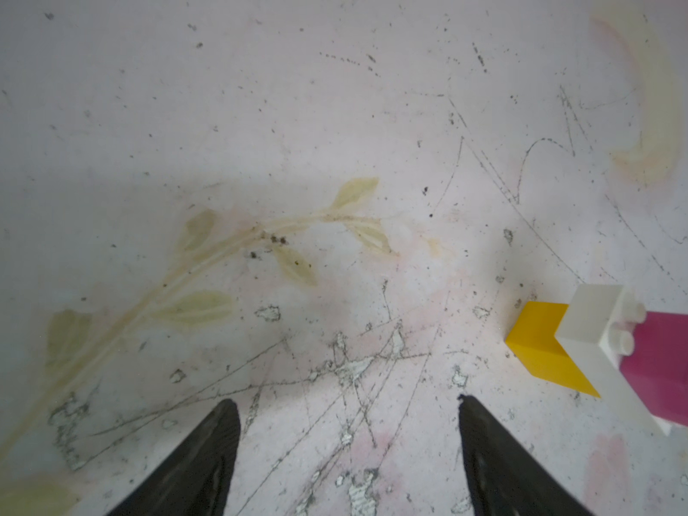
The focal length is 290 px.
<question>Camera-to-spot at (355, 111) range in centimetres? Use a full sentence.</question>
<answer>The image puts the spot at (355, 111) at a depth of 15.1 centimeters.</answer>
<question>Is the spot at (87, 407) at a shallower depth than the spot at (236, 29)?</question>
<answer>yep</answer>
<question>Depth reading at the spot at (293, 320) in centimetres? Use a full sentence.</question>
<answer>The distance between the lens and the spot at (293, 320) is 13.4 centimeters.</answer>
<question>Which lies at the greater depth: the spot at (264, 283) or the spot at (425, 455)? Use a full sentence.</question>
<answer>Comparing the spot at (425, 455) and the spot at (264, 283), the more distant object is the spot at (425, 455).</answer>
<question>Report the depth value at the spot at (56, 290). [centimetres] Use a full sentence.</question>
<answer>From the lens, the spot at (56, 290) is about 10.6 centimeters away.</answer>
